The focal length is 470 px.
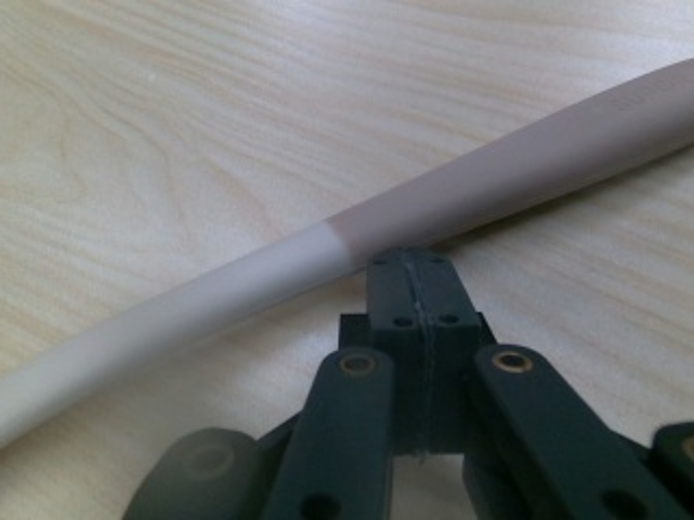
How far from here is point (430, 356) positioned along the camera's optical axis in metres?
0.074

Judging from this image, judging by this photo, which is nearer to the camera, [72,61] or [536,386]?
[536,386]

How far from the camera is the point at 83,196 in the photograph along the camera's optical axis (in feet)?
0.450

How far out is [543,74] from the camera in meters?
0.143

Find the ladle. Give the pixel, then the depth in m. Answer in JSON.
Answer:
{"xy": [361, 243], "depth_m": 0.097}

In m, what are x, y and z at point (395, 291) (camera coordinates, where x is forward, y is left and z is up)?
(0.084, -0.009, -0.006)

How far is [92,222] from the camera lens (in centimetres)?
13.3

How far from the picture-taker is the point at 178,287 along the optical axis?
11.7 cm

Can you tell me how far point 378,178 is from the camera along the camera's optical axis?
13.1 cm

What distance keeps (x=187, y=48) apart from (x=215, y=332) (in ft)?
0.333

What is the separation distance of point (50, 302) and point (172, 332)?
3.9cm

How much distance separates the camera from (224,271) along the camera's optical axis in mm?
115

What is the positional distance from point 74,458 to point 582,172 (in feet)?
0.450

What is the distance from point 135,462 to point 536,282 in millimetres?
102

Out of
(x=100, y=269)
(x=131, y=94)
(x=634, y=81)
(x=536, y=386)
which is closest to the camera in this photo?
(x=536, y=386)

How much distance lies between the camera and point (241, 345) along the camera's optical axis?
0.376ft

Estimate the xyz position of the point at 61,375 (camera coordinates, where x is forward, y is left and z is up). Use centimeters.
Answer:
(10.8, 6.4, -2.6)

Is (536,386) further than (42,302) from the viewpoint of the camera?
No
